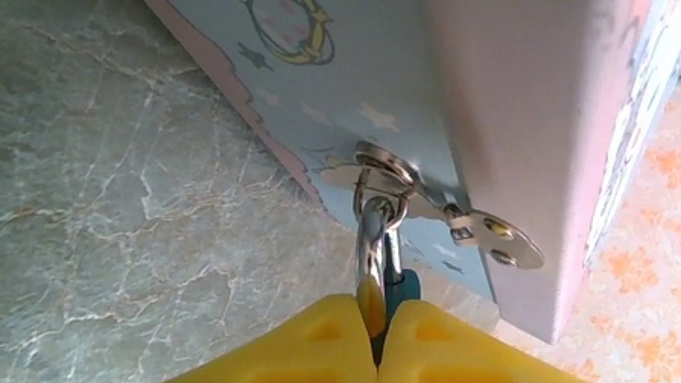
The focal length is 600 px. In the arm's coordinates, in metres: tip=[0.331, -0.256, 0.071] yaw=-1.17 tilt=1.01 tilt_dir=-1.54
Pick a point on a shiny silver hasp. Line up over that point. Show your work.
Shiny silver hasp: at (491, 234)
Spot straight below the gripper: (129, 177)
Gap right in the image ≈ 0.022 m
Gap up in the image ≈ 0.008 m, ignoring height (the point only appears below the landing spot because of the viewpoint)
Image right, in the arm's axes = (cos(yaw), sin(yaw)) = (cos(-1.17), sin(-1.17)) = (0.390, -0.921)
Image up, in the arm's axes = (-sin(yaw), cos(yaw)) = (0.921, 0.390)
Move = gap right · image right + gap up · image up = 0.022 · (0.390, -0.921) + 0.008 · (0.921, 0.390) = (0.016, -0.017) m
Goal = tip + move = (0.331, -0.256) + (0.016, -0.017) = (0.347, -0.273) m
Length of the move = √(0.016² + (-0.017)²) = 0.023 m
Lined up before moving (within 0.02 m)? 0.023 ≥ 0.02, so no
